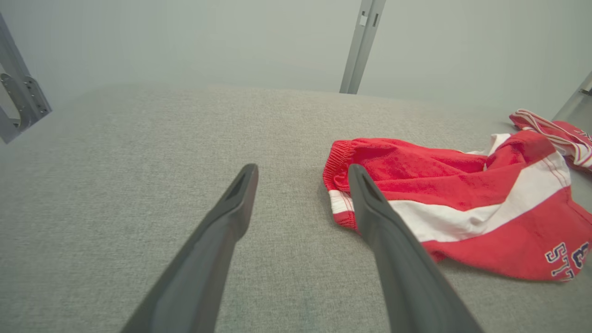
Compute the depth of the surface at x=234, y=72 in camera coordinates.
Depth: 64.2 centimetres.
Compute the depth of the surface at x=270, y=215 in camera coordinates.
Roughly 19.7 centimetres from the viewpoint.
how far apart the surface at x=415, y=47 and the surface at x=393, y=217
approx 72.2 centimetres
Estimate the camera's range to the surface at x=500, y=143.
Approximately 24.3 centimetres.
